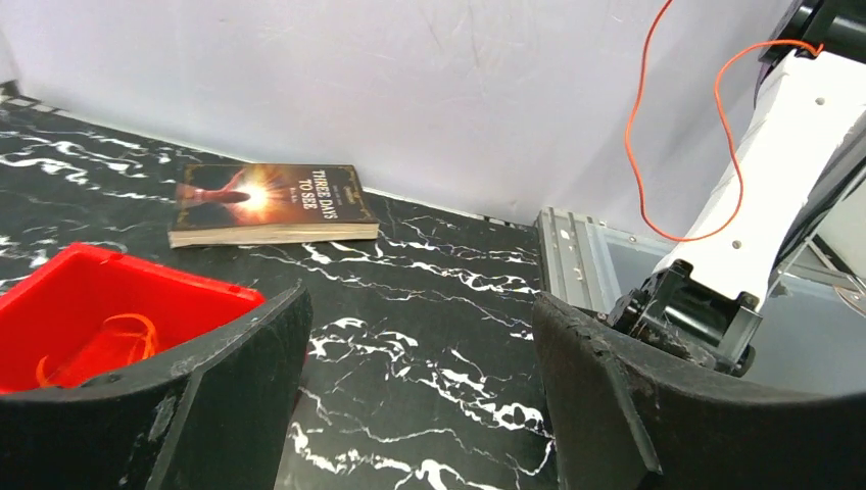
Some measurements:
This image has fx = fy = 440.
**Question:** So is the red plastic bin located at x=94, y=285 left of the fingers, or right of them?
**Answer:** Left.

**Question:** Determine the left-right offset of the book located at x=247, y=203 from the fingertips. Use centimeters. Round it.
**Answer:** Left 19 cm.

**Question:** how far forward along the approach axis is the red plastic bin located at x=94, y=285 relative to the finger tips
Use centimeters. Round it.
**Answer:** Roughly 10 cm.

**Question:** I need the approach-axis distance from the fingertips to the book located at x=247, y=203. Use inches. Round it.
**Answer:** Roughly 11 in.

